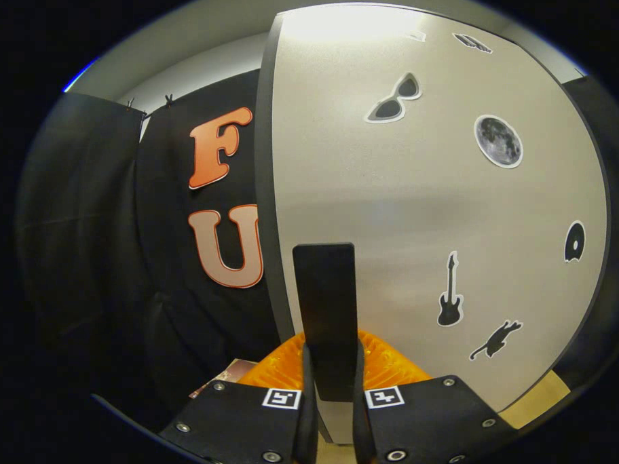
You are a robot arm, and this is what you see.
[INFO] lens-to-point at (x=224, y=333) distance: 64.2 centimeters
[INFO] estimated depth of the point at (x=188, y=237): 61.2 centimeters
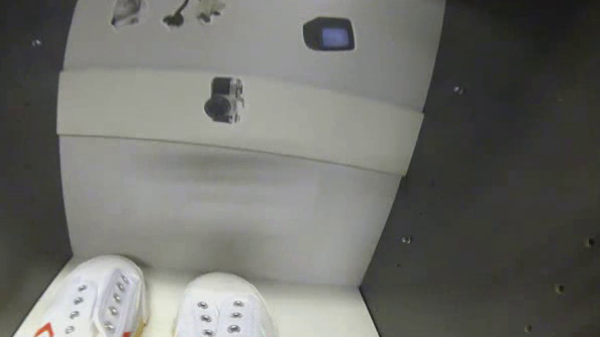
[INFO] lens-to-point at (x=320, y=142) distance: 30.6 centimeters
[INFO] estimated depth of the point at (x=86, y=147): 27.2 centimeters
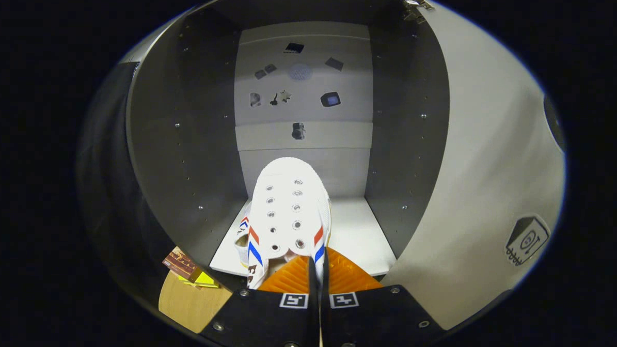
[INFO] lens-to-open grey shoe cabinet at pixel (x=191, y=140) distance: 22.9 centimeters
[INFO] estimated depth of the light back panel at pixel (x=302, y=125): 39.4 centimeters
